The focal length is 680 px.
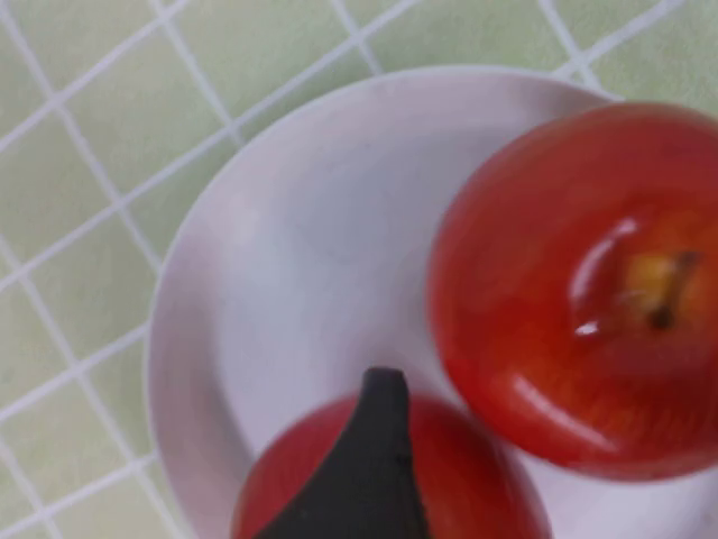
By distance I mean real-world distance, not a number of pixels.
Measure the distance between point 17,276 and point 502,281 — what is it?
0.195 m

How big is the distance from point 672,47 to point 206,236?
0.471 ft

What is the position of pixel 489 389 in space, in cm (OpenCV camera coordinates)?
(2.7, 2.2, 13.5)

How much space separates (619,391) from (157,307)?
146 mm

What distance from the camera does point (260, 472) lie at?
6.24 inches

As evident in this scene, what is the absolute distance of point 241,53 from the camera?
0.709 ft

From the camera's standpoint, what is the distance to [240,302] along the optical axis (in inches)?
8.84

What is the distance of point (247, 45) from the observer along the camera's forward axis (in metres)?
0.215

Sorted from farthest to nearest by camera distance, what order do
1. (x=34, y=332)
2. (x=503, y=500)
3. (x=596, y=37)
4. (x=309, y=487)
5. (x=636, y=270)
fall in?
1. (x=34, y=332)
2. (x=596, y=37)
3. (x=503, y=500)
4. (x=636, y=270)
5. (x=309, y=487)

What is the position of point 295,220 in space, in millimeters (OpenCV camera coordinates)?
(-19, -18, 216)

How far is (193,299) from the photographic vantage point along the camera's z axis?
218 mm

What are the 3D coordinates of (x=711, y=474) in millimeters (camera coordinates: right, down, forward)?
(100, 55, 190)

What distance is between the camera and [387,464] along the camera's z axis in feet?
0.262

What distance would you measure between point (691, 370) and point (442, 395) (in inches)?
3.85

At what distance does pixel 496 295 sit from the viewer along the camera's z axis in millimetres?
131

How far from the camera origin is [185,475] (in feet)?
0.733

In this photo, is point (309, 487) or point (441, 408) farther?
point (441, 408)

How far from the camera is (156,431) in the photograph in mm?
227

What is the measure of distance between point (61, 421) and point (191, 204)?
0.329 ft

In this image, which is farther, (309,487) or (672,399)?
(672,399)

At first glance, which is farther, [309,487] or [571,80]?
[571,80]

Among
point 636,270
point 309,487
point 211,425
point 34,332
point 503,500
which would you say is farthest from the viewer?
point 34,332

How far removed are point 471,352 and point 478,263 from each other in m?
0.018
